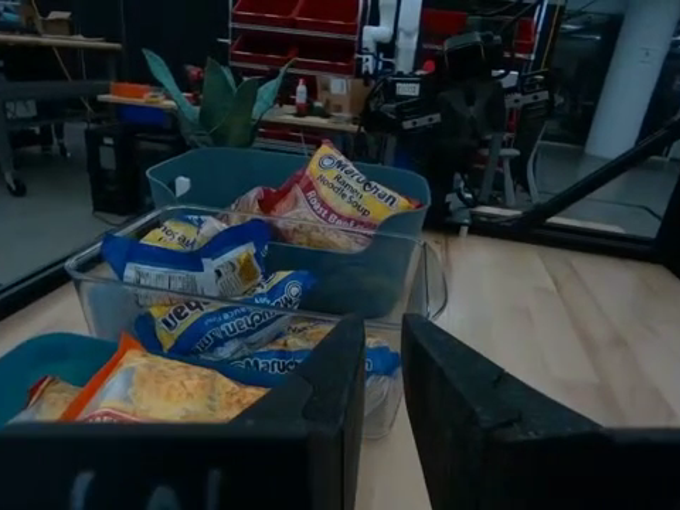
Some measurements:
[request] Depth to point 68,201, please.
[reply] ~315.4 cm
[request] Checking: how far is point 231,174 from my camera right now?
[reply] ~55.8 cm
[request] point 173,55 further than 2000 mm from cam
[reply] Yep
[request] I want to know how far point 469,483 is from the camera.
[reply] ~6.5 cm
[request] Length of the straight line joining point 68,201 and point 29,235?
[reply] ~64.8 cm
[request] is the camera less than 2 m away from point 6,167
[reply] Nope
